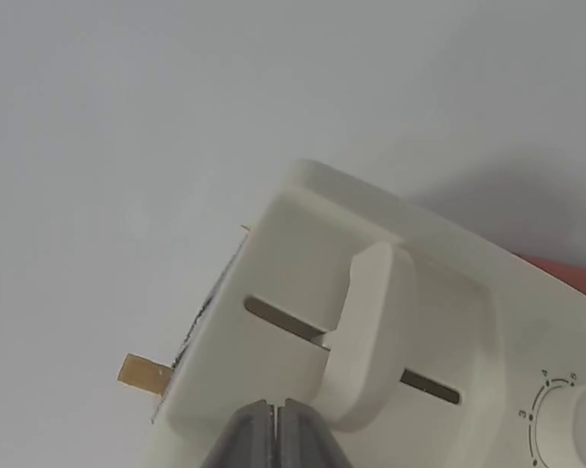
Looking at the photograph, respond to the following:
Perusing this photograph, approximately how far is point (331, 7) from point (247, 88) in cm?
7.8

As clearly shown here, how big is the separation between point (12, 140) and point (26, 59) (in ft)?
0.23

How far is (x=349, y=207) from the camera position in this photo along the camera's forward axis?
0.12 metres

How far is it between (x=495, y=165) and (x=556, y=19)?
0.375 feet

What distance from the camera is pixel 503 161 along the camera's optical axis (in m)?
0.27

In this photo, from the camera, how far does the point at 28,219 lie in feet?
1.01

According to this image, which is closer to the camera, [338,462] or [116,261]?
[338,462]

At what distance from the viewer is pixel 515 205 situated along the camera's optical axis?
279 millimetres

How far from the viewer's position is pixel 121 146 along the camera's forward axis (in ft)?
0.91

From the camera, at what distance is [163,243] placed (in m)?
0.31

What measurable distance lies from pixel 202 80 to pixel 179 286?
16.8cm

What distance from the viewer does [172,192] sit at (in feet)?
0.95

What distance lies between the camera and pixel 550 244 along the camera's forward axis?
289mm

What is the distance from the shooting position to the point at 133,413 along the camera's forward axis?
391 millimetres

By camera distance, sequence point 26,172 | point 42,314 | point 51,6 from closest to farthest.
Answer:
point 51,6, point 26,172, point 42,314

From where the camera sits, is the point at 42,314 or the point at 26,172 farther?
the point at 42,314

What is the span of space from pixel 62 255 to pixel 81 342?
97mm

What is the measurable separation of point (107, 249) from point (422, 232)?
275mm

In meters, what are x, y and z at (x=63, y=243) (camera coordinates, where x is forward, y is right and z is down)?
(0.314, -0.200, 0.011)

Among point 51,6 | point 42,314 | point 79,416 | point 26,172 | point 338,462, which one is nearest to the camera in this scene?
point 338,462

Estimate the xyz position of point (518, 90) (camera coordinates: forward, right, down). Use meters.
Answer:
(0.244, 0.158, -0.098)

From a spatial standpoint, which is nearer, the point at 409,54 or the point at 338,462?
the point at 338,462

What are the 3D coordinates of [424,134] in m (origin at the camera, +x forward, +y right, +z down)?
(0.262, 0.092, -0.069)
